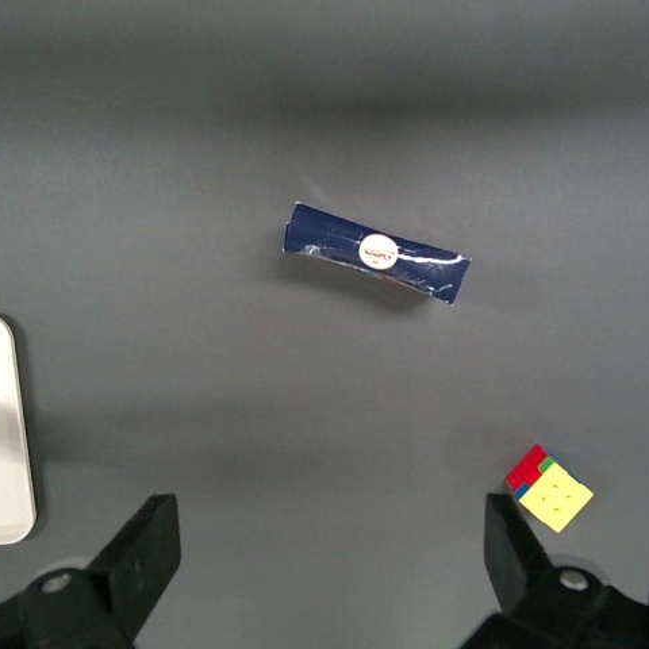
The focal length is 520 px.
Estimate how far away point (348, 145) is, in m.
0.545
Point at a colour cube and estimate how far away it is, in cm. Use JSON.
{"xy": [540, 483], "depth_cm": 54.8}
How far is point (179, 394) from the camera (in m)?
0.578
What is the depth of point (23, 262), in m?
0.558
